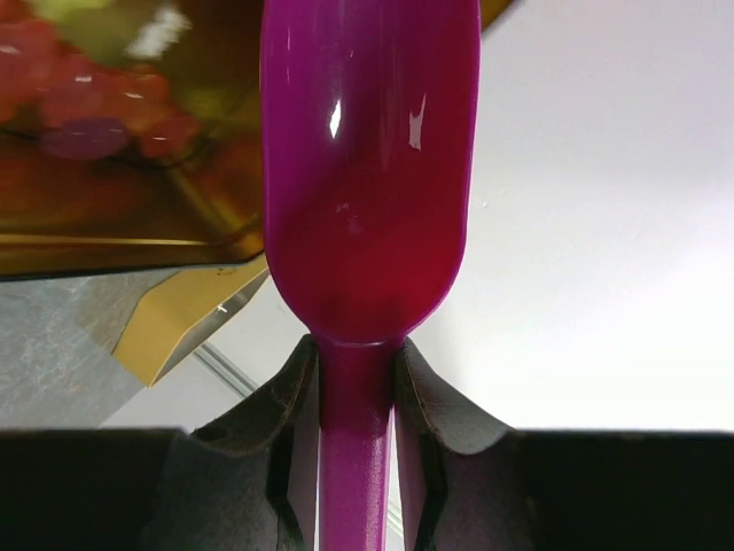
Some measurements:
Input: Is the camera closer to pixel (x=420, y=98) than to pixel (x=94, y=293)? Return a boolean.
Output: True
Input: Depth reading at pixel (x=290, y=294)? Report lengths in cm. No need to be exact. Digits only.
Output: 12
Input: I want to know how far pixel (x=407, y=110) is from pixel (x=354, y=325). Report lengths in cm. No need to be exact. Digits only.
Output: 6
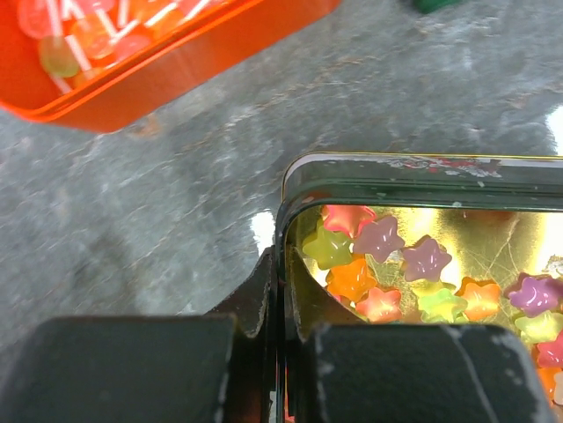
Input: Is the camera closer to pixel (x=304, y=279) than to pixel (x=99, y=88)? Return a boolean.
Output: True
Input: Depth reading at pixel (x=128, y=83)? Report lengths in cm. No need to be exact. Digits only.
Output: 16
Input: I want to know how far pixel (x=159, y=307) is from pixel (x=304, y=279). Report lengths in cm. No need to be exact. Digits only.
Output: 15
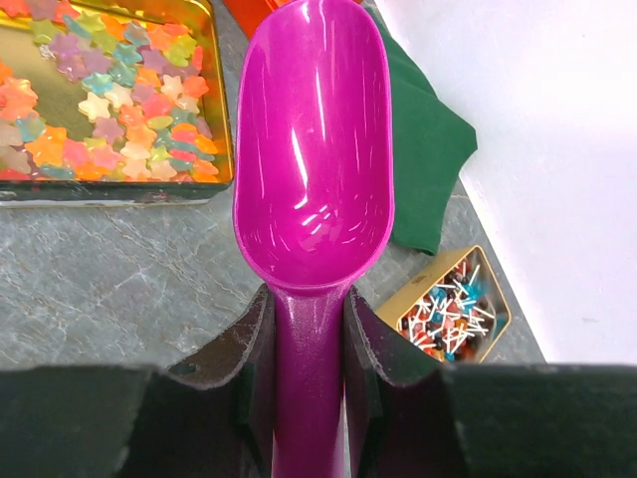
Input: Is the camera closer to pixel (x=361, y=237) than to pixel (x=408, y=253)? Return a boolean.
Output: True
Input: Depth reading at pixel (x=289, y=435)? Report lengths in cm. No need to be exact. Digits only.
Output: 12
Input: I want to know how far pixel (x=620, y=239) is from pixel (x=361, y=237). Report lengths in cm. No need to be exact. Digits only.
Output: 52
